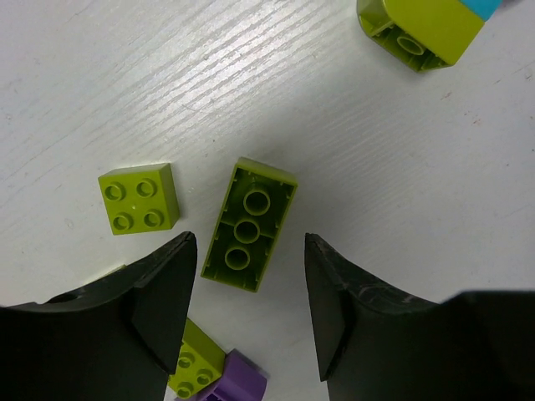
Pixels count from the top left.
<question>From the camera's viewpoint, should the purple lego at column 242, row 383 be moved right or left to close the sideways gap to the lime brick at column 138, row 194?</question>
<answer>Left</answer>
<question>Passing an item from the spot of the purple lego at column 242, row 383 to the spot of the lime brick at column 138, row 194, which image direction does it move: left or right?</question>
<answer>Left</answer>
